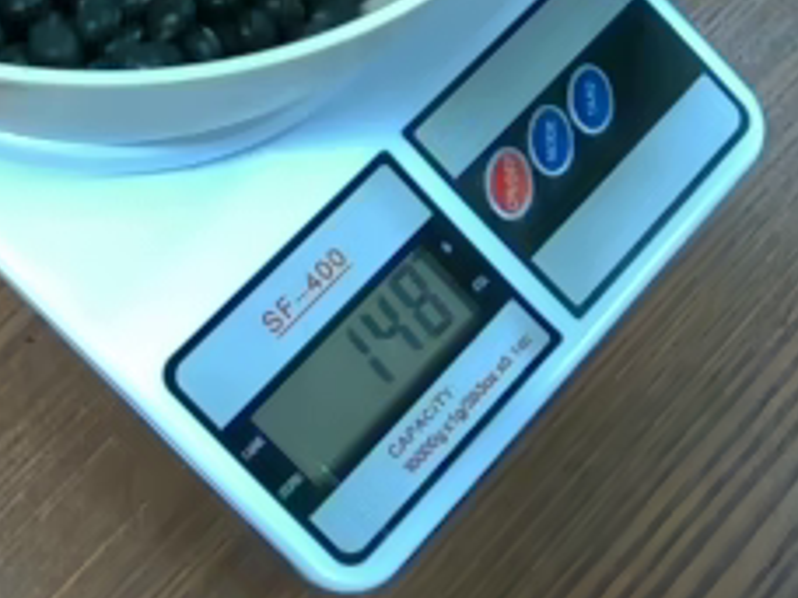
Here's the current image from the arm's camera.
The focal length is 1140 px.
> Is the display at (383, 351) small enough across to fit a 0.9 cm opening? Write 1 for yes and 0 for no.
0
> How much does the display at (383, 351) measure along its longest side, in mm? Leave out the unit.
51
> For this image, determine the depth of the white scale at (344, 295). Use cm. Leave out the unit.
23.5
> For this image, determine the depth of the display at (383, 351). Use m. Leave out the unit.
0.236
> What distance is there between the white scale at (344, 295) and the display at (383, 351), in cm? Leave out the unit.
1.4
